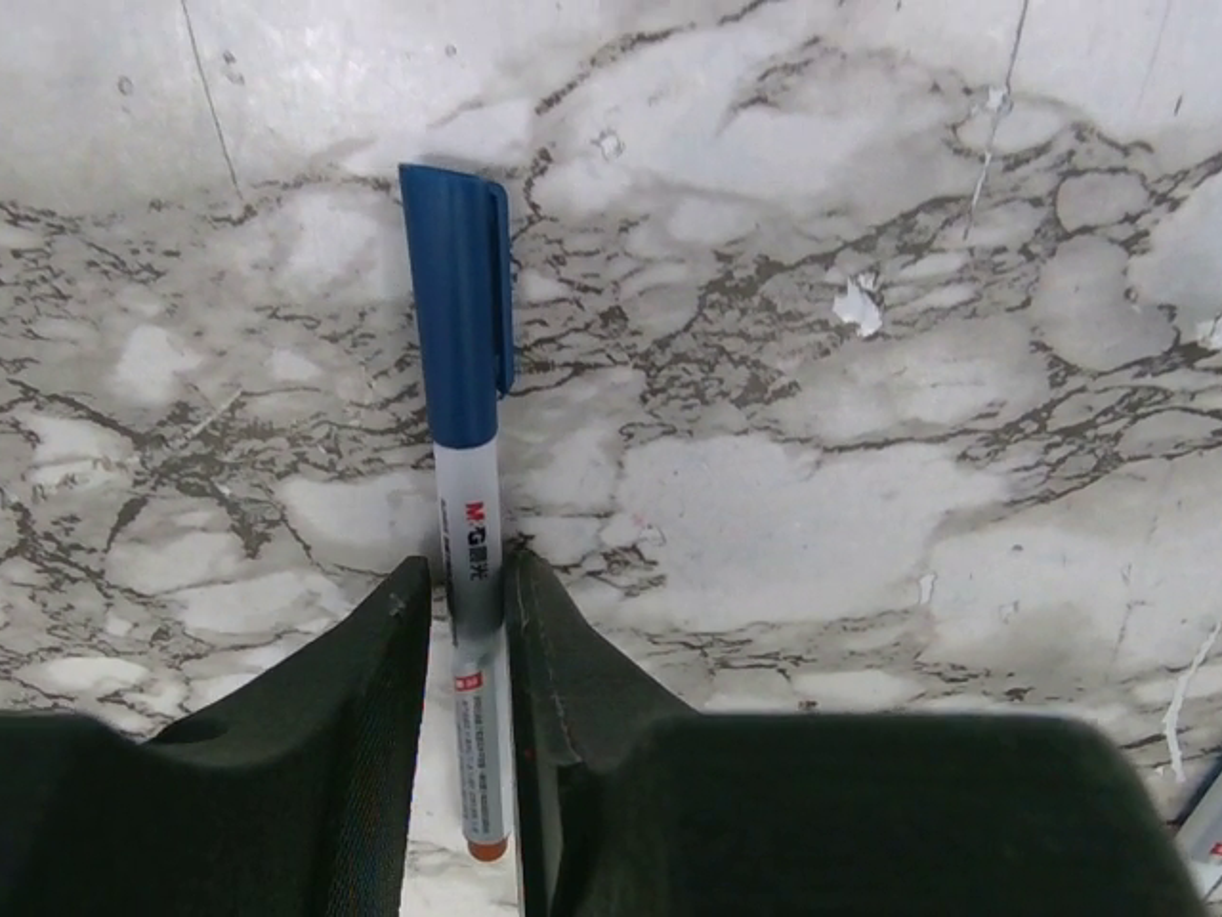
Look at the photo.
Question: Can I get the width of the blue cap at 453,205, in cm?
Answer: 1.4 cm.

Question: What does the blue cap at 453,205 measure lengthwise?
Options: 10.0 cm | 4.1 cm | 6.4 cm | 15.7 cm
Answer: 4.1 cm

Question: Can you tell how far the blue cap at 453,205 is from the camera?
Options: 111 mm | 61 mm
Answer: 111 mm

